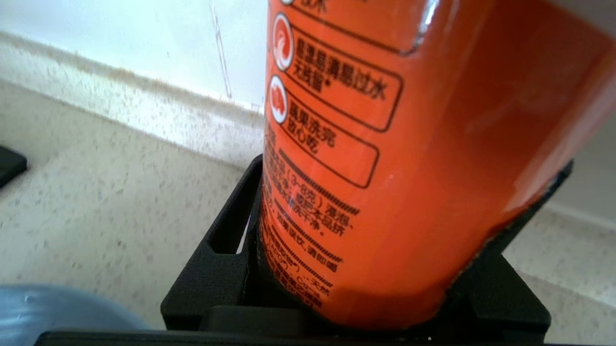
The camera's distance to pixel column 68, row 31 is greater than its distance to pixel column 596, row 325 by 5.0 cm.
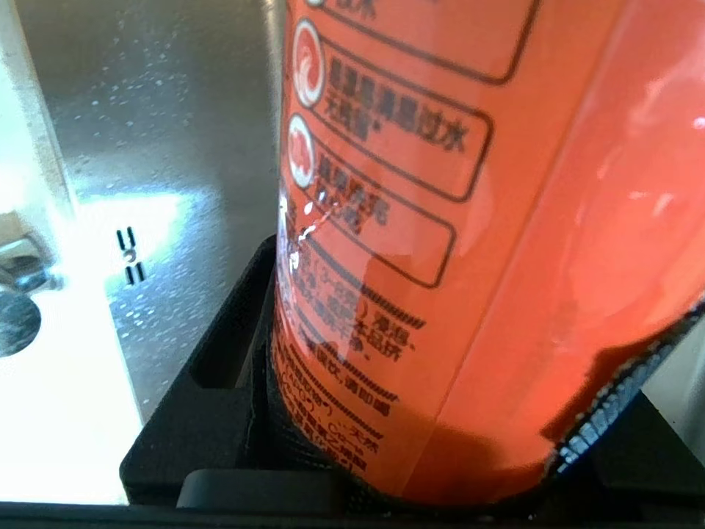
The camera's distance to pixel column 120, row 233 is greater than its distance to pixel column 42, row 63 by 7.0 cm.
